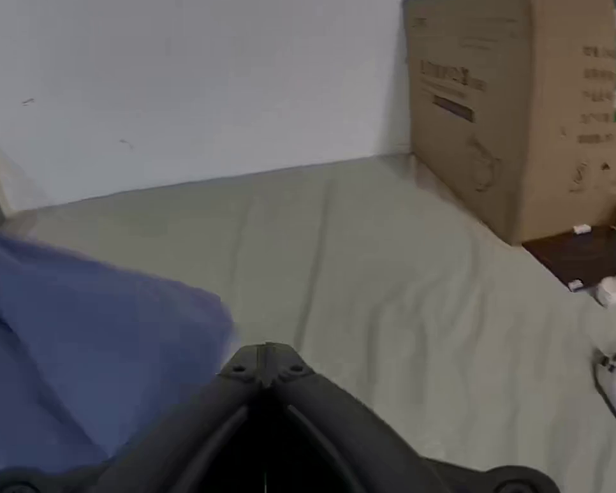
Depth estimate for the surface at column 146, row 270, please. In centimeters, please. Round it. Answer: 69
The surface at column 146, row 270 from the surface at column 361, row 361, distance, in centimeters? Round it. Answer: 47
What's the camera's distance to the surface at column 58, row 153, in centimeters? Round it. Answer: 101
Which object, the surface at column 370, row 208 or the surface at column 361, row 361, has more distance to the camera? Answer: surface at column 370, row 208
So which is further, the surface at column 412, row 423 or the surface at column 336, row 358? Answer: surface at column 336, row 358
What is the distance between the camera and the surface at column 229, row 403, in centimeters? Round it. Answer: 8
